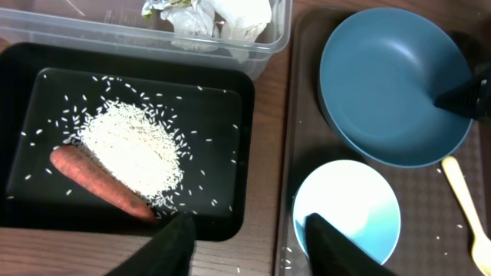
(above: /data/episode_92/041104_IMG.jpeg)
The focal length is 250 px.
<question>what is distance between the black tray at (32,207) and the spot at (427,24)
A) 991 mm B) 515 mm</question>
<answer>B)</answer>
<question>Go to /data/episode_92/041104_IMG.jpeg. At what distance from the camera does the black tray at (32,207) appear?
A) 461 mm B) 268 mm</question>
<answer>B)</answer>
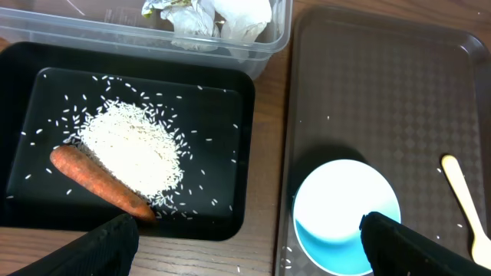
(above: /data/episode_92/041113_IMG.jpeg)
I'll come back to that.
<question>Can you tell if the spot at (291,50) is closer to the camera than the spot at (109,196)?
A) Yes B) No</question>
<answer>B)</answer>
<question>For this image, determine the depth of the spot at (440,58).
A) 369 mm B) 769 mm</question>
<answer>A)</answer>
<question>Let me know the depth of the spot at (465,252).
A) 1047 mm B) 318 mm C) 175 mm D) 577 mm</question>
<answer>B)</answer>
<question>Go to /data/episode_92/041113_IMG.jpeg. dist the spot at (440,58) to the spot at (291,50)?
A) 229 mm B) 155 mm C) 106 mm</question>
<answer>A)</answer>
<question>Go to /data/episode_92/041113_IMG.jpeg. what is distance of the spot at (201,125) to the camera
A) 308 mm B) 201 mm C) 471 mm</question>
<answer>A)</answer>
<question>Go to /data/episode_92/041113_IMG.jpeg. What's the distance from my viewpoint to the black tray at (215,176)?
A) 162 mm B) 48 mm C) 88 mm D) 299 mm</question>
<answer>D)</answer>
